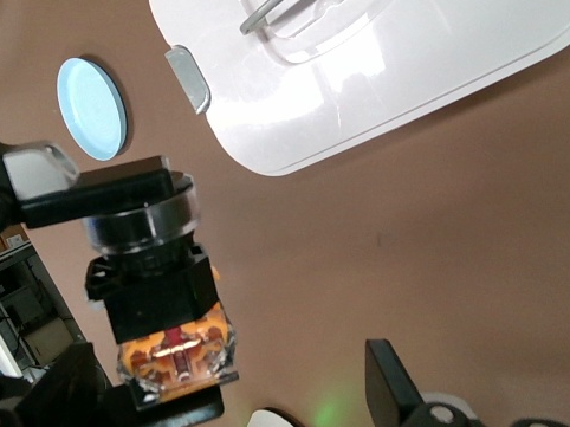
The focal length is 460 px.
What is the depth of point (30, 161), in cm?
17.2
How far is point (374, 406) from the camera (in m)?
0.14
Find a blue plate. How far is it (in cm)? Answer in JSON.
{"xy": [90, 103], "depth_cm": 80.4}
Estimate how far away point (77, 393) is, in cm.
13.4
